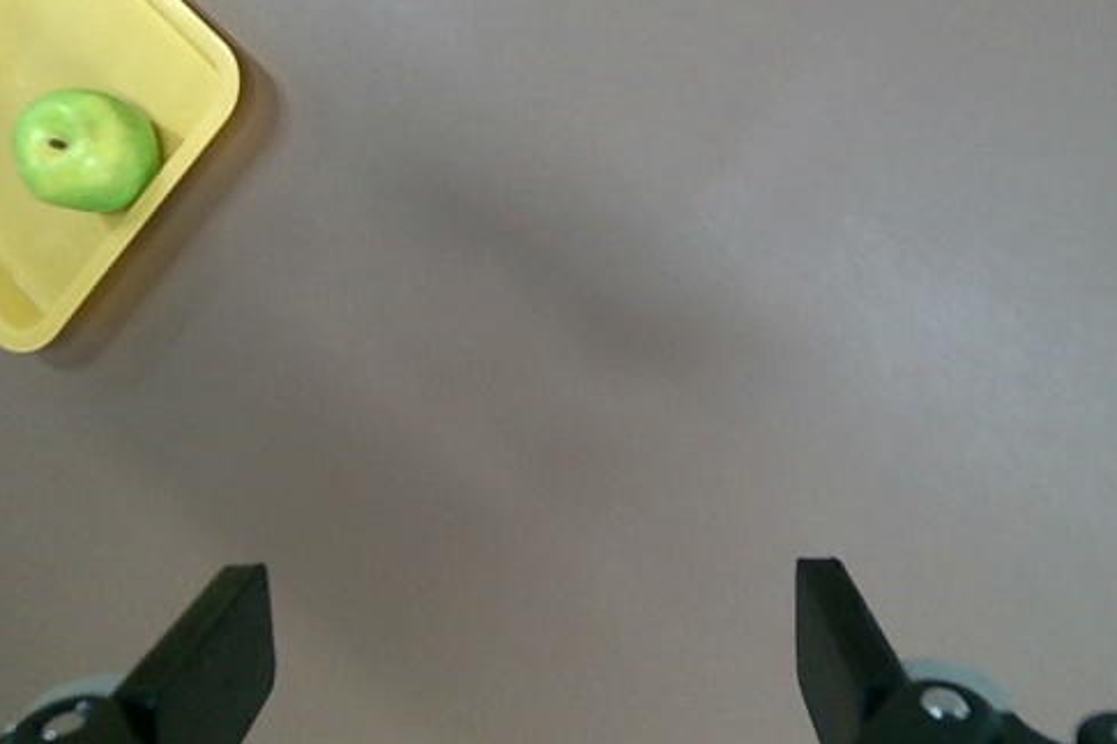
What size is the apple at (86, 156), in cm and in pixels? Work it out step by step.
Real size ~ 7.6 cm
Edges: (86, 90), (86, 210)
Size in pixels = 210 - 90 = 120 px
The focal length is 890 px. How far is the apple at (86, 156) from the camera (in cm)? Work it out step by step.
Distance = focal length * real size / size in pixels = 890 * 7.6 / 120 = 56.4 cm
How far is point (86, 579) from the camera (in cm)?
61.8
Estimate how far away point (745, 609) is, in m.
0.52
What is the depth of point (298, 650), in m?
0.58
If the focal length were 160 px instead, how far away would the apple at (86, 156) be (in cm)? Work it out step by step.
Distance = focal length * real size / size in pixels = 160 * 7.6 / 120 = 10.1 cm
